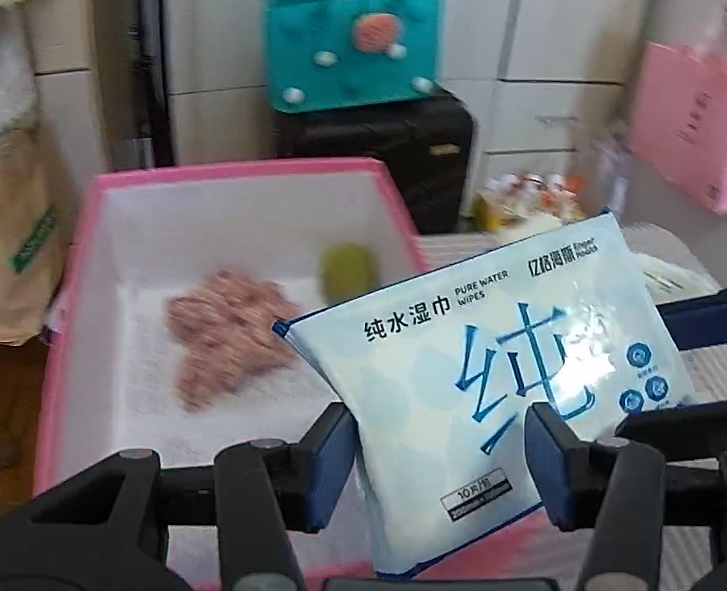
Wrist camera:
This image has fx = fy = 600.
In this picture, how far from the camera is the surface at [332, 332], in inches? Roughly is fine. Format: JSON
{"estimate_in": 6}
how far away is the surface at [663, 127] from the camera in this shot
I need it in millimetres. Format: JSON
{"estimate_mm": 1073}
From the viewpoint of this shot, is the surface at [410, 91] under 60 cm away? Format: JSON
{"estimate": false}
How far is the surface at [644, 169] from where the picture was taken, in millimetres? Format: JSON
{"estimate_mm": 1245}
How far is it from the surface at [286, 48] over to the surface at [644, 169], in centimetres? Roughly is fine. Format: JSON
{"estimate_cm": 85}
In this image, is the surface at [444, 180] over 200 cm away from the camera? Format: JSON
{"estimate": false}
